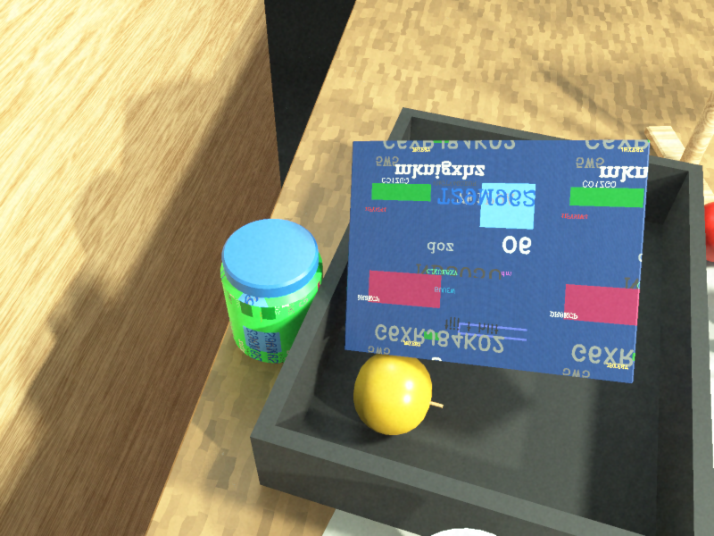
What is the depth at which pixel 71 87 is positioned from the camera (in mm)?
745

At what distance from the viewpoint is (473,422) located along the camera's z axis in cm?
55.3

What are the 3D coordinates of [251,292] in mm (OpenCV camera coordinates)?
(-81, 19, 524)

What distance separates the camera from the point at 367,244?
518 mm

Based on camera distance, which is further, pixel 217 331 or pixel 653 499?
pixel 217 331

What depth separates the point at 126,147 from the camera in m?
0.889

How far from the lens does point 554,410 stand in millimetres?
561

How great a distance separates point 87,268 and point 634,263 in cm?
64.0

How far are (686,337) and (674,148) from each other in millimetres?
326

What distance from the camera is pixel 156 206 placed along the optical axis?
3.310 ft

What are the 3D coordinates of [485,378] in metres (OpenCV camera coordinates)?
(0.109, 0.094, 0.581)

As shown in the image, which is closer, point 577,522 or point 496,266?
point 577,522

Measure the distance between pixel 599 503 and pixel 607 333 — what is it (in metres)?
0.141

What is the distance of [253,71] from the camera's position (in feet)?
4.491

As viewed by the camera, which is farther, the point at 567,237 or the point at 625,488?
the point at 625,488

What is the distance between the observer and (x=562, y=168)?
1.520 feet

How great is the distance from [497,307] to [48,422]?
577mm
